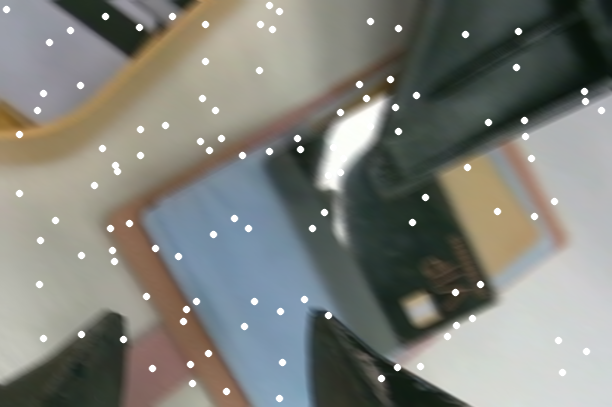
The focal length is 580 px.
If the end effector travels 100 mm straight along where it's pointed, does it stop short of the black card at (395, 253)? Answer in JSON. {"result": false}
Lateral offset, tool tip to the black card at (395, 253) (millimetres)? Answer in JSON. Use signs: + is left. {"left_mm": -65}
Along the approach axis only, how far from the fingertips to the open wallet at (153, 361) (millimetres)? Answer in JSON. {"result_mm": 17}
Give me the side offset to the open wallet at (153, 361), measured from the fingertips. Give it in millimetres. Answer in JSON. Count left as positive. {"left_mm": 22}
